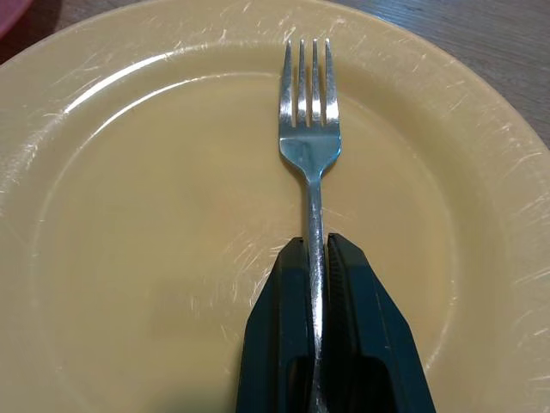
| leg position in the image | Not in frame. |
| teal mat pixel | Not in frame. |
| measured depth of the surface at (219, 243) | 10.4 centimetres. |
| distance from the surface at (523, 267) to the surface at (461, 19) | 14.5 centimetres. |
